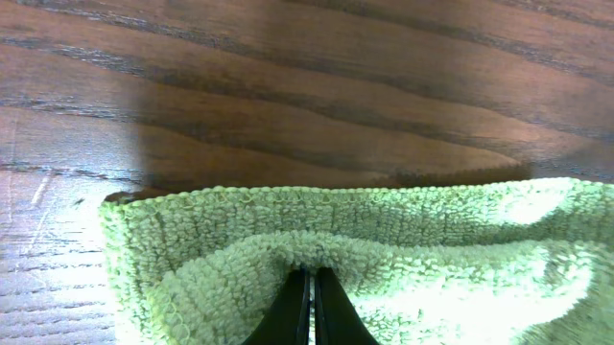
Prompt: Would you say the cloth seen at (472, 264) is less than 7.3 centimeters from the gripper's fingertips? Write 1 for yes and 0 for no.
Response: 1

